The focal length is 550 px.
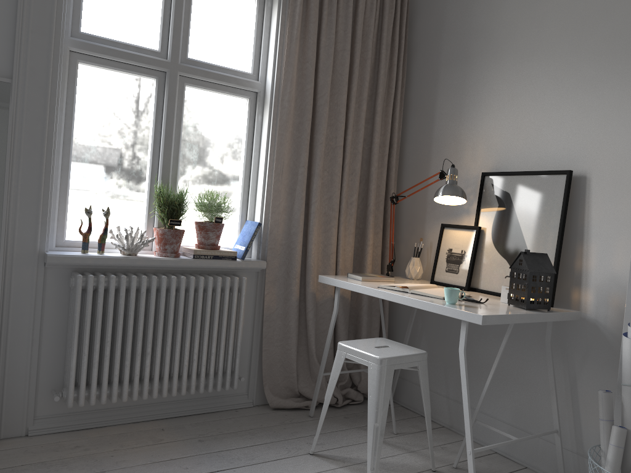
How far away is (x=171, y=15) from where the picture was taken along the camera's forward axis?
275 cm

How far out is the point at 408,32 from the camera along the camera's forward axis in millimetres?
3442

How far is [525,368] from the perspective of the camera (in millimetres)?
2616

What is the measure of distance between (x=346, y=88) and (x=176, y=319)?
1.57 m

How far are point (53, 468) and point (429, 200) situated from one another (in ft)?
7.53

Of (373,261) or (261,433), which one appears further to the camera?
(373,261)

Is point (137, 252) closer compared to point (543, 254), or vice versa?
point (543, 254)

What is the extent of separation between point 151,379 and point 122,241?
0.69m

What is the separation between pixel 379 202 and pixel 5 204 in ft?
6.48

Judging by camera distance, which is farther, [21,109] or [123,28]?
[123,28]

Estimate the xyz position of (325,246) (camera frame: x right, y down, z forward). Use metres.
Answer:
(0.06, 0.07, 3.12)

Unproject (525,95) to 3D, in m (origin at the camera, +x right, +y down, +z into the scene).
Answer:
(1.04, -0.69, 2.70)

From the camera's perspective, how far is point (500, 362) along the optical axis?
2737 millimetres

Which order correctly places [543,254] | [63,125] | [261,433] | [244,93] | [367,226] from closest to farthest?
[543,254], [63,125], [261,433], [244,93], [367,226]

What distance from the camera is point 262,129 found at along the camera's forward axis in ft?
10.0

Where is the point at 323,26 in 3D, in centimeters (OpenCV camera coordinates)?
(5, -115, 301)

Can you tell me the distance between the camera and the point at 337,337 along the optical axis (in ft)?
10.4

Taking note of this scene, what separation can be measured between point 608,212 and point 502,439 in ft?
3.97

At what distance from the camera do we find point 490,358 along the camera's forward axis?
278cm

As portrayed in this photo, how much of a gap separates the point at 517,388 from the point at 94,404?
1.99m

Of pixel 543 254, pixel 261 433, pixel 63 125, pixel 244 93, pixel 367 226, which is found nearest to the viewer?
pixel 543 254

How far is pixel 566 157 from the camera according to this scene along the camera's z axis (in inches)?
98.4

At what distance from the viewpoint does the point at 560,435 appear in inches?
93.3
